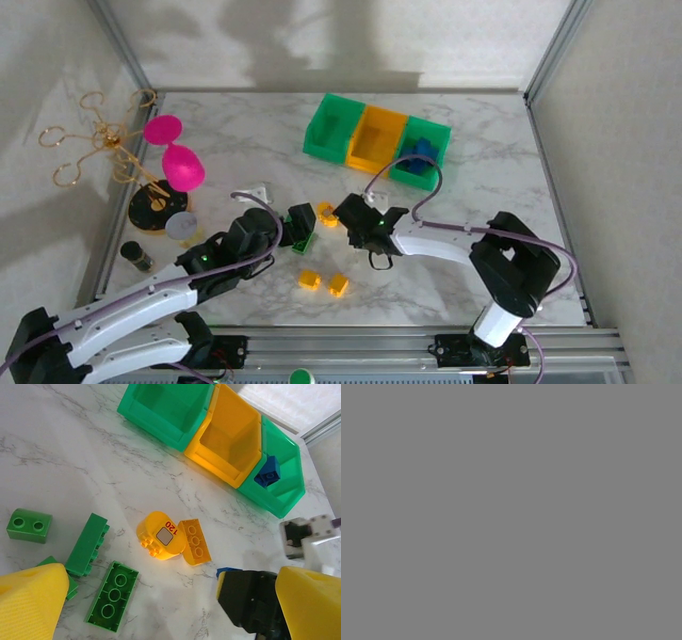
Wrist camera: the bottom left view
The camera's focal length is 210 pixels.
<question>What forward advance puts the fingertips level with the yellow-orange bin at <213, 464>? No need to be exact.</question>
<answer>That'd be 28 centimetres.</answer>
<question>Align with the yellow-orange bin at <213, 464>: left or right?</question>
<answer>Pretty sure it's right.</answer>
